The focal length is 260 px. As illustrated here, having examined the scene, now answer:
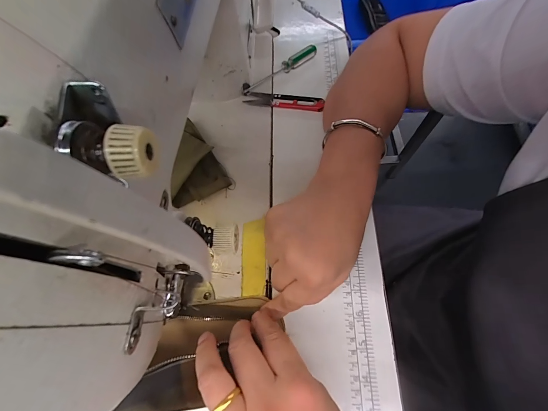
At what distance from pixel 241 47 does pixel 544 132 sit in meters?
0.303

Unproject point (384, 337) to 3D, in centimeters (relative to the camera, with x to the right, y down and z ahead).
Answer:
(10.1, 12.1, 24.1)

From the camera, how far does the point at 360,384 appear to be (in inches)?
8.97

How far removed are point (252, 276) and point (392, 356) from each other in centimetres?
14.6

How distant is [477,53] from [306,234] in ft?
0.714

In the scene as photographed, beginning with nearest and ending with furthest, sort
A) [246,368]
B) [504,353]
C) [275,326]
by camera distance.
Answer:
[246,368], [275,326], [504,353]

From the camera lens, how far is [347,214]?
0.713 ft

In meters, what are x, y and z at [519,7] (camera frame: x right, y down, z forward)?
(0.192, -0.155, 0.205)

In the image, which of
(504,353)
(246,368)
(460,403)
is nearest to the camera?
(246,368)

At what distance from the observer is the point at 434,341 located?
14.02 inches

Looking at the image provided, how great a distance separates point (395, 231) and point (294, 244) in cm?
29.2

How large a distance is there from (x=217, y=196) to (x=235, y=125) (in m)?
0.107

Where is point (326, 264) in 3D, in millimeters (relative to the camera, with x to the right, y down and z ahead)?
(40, 45, 196)

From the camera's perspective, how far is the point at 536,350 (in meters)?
0.209

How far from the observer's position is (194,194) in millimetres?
298

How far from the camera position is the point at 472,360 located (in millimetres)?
290

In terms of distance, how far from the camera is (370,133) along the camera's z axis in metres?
0.252

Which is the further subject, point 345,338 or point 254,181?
point 254,181

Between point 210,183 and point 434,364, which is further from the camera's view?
point 434,364

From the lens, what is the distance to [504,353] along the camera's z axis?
23.5cm

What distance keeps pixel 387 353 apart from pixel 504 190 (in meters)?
0.188

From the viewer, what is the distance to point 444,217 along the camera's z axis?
454mm
